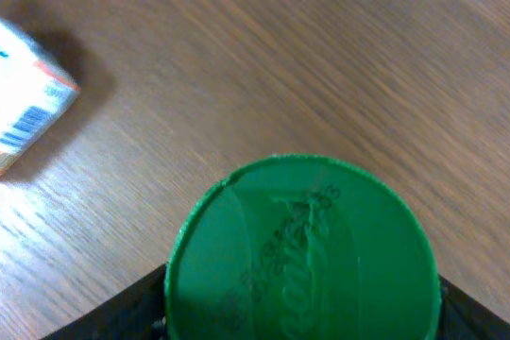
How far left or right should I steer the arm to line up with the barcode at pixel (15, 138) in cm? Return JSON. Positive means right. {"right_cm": -14.1}
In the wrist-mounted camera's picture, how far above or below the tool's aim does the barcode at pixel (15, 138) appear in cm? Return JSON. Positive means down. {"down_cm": -2.1}
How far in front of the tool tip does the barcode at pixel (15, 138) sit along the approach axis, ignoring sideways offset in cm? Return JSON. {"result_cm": 7.5}
